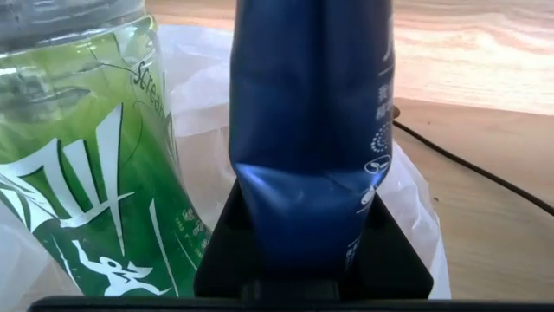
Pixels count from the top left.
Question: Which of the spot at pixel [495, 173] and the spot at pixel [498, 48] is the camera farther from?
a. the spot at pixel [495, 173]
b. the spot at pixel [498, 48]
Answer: b. the spot at pixel [498, 48]

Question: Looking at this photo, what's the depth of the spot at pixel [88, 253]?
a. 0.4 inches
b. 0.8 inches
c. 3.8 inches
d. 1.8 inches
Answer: c. 3.8 inches

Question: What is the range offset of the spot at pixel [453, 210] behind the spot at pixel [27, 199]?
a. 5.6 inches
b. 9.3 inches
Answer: a. 5.6 inches

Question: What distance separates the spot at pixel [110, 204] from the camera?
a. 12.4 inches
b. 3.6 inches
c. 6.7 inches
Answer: b. 3.6 inches

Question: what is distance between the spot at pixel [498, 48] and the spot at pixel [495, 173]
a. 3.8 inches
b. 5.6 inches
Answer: b. 5.6 inches

